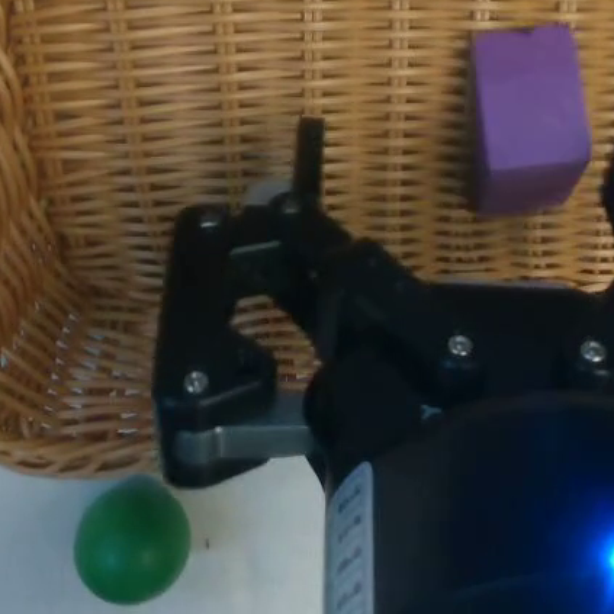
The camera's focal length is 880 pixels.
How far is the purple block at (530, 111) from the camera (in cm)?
27.7
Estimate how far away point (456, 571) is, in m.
0.104
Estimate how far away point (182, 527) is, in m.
0.329
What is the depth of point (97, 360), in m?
0.282
